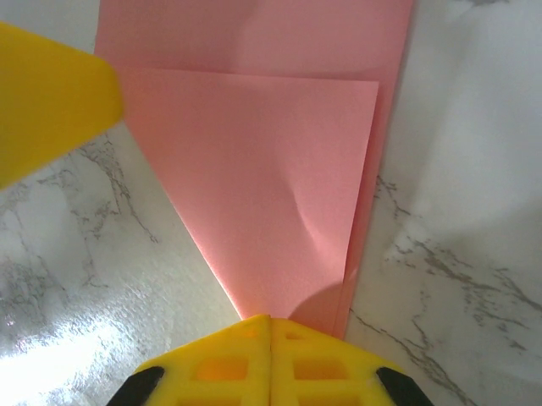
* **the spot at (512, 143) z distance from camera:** 61 millimetres
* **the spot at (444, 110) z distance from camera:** 66 millimetres
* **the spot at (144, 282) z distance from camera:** 121 millimetres
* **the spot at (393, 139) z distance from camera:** 72 millimetres
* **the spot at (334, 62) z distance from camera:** 76 millimetres
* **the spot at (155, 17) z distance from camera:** 102 millimetres
